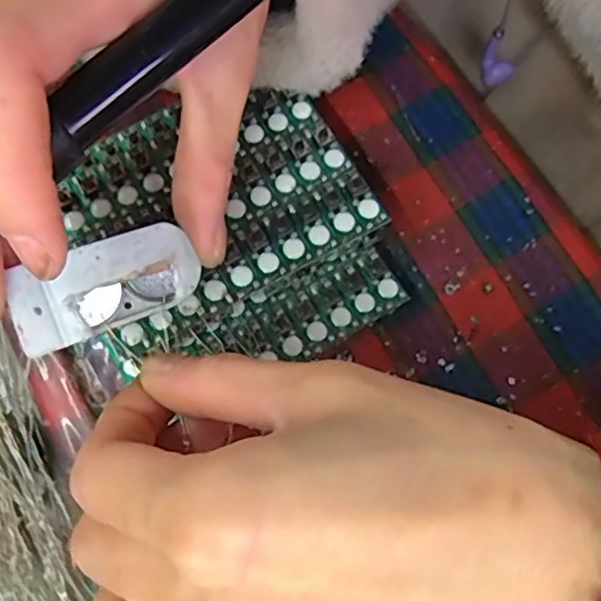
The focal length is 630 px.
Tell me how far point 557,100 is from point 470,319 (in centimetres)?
18.6

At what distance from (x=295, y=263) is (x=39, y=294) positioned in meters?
0.078

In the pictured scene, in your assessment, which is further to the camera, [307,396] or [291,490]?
[307,396]

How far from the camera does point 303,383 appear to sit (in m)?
0.142

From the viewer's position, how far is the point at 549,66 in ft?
1.146

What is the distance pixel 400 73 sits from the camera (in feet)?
0.836

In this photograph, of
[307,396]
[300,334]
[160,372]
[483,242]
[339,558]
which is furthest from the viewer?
[483,242]

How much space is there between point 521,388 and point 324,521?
12.8 cm

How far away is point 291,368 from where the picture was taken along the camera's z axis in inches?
5.77

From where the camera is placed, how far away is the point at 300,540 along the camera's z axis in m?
0.111

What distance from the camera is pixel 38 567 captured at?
19.1 cm

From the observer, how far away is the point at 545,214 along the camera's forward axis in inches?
9.29

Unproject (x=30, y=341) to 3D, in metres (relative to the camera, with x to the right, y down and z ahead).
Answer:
(-0.068, 0.010, 0.160)

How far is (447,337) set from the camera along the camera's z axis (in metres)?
0.224

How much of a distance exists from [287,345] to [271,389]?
0.216 feet

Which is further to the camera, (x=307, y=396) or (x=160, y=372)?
(x=160, y=372)

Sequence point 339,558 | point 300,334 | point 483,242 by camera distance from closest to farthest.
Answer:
point 339,558 → point 300,334 → point 483,242

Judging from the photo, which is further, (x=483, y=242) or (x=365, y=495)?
(x=483, y=242)

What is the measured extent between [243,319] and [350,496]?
107mm

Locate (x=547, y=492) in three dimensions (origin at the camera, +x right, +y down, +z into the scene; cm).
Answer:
(4.6, 3.6, 11.7)

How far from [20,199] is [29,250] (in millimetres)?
12

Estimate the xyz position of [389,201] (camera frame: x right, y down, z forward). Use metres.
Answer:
(0.034, -0.038, 0.240)

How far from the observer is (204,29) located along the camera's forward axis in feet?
0.476
